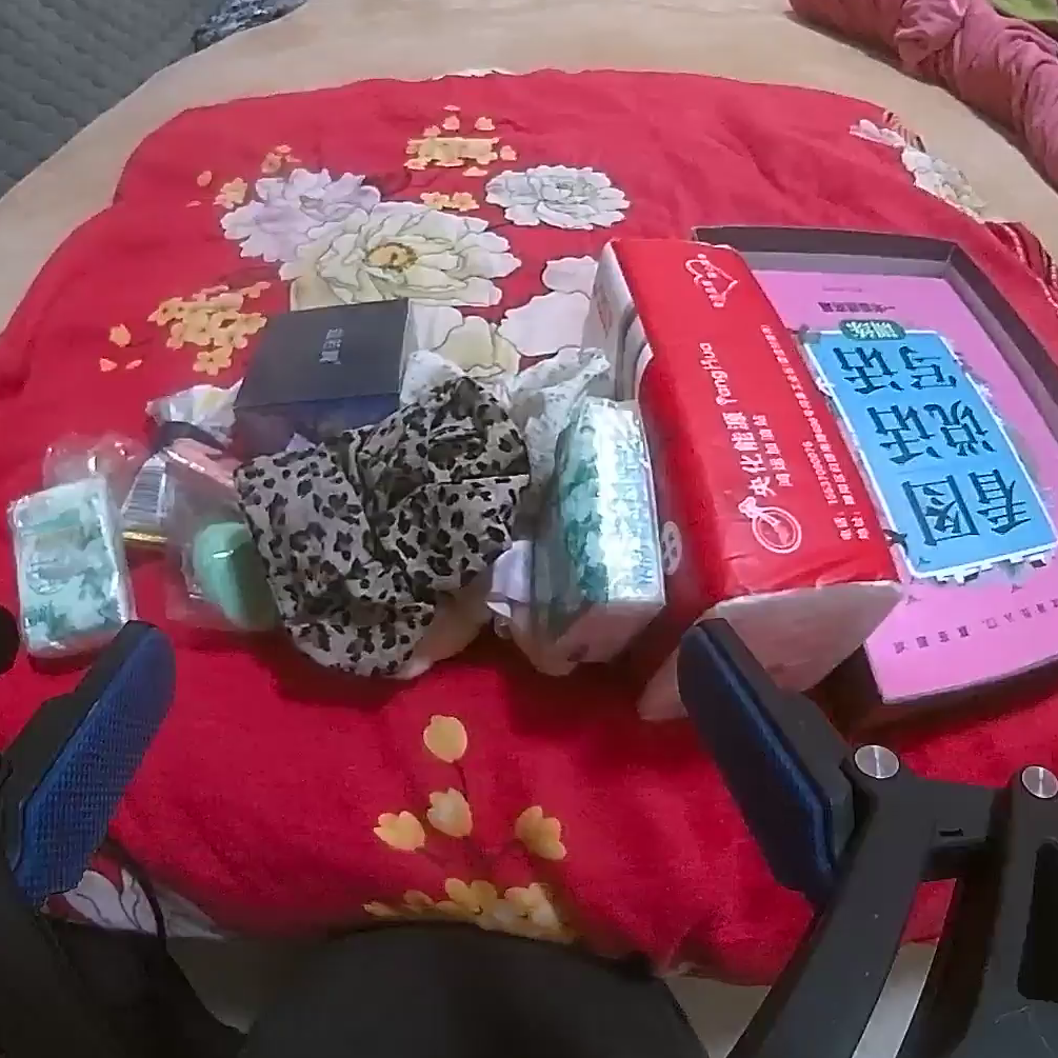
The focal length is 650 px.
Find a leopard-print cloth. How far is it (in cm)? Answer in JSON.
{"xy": [378, 520], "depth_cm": 22.3}
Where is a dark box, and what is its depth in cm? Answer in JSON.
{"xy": [325, 373], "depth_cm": 27.5}
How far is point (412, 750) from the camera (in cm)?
21.1
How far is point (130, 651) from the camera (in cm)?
9.7
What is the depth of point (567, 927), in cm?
17.4
